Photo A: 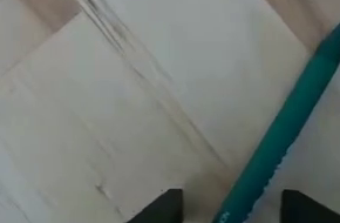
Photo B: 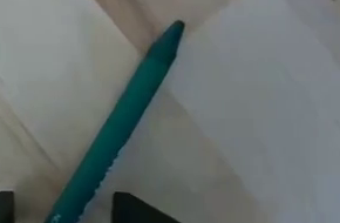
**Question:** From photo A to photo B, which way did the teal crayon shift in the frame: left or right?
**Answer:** left

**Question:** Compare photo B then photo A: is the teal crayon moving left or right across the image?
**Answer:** right

